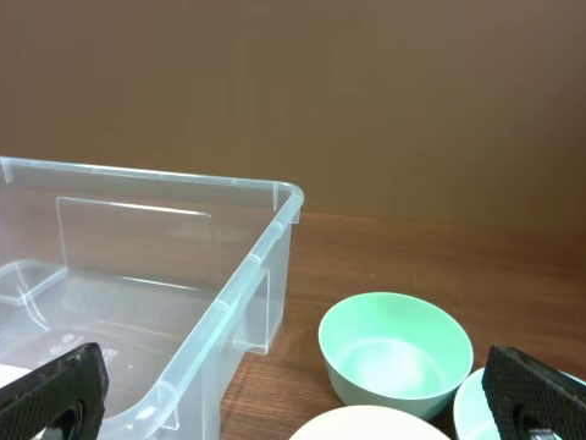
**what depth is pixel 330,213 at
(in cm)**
Approximately 63.9 cm.

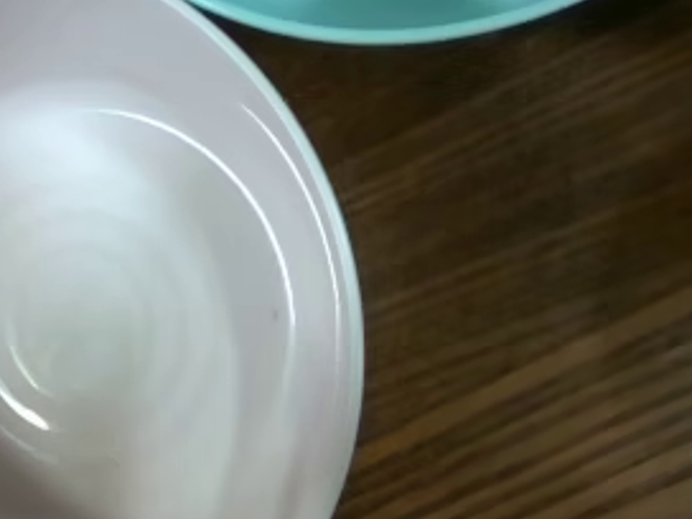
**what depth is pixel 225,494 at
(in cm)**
Approximately 15.5 cm.

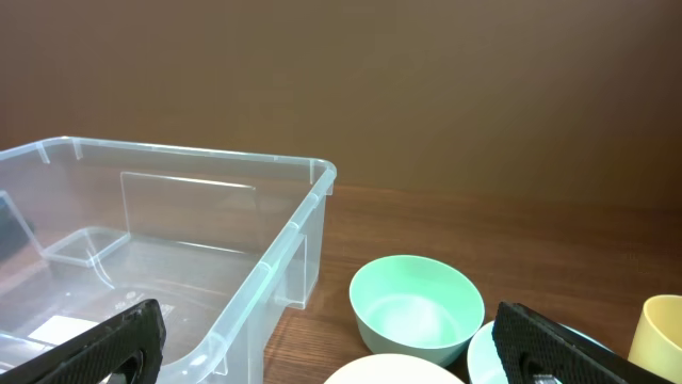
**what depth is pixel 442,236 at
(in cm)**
Approximately 49.1 cm.

